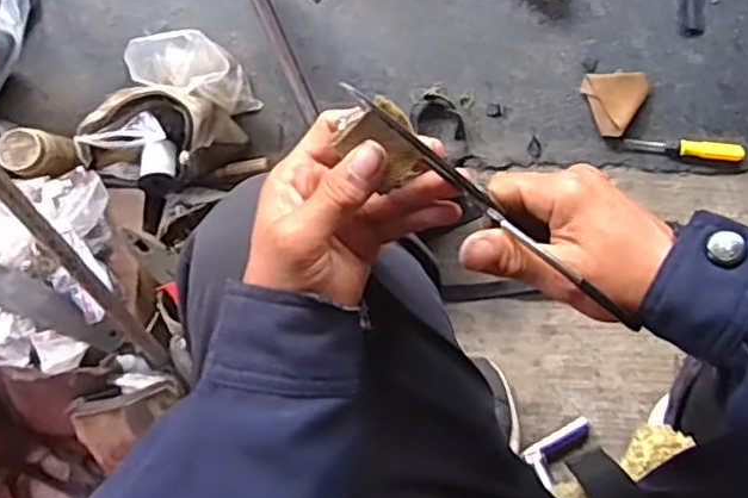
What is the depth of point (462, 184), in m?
0.363
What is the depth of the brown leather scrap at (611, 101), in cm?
83.6
